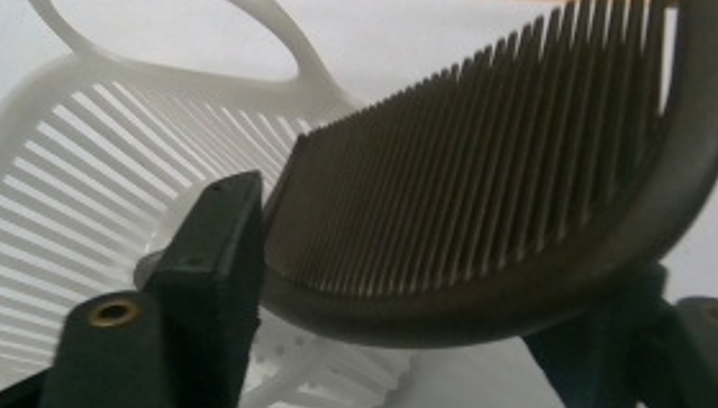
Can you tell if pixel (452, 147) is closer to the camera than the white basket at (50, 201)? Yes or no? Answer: yes
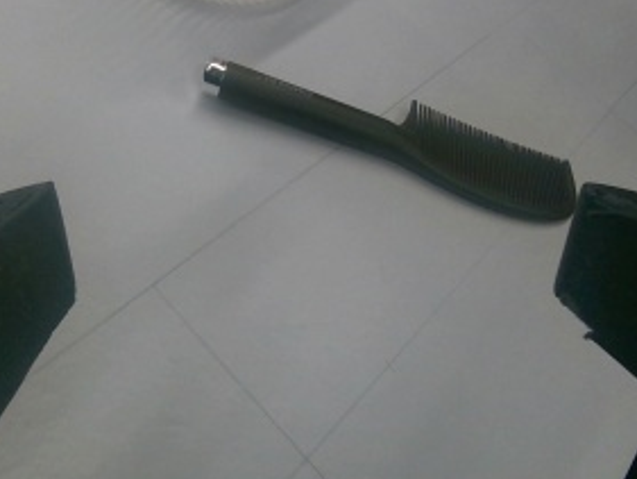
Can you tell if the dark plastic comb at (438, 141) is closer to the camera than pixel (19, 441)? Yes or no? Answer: no
